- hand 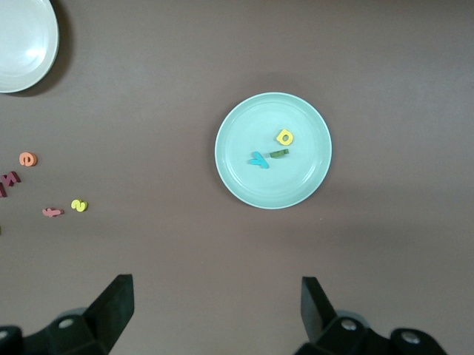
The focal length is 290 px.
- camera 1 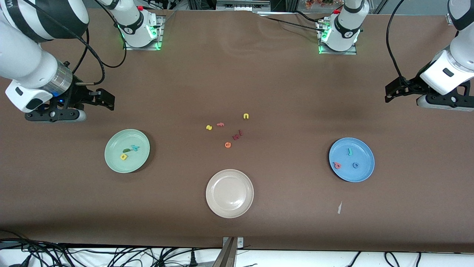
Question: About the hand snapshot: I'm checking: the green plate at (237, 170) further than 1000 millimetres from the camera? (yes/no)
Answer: no

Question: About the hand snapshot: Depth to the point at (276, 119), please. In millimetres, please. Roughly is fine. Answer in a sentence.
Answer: The camera is 493 millimetres from the point at (276, 119).

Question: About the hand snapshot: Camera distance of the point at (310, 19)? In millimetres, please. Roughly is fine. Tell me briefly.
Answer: Looks like 470 millimetres.

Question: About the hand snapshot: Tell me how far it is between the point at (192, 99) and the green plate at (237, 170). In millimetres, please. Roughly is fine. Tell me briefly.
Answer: Approximately 146 millimetres.

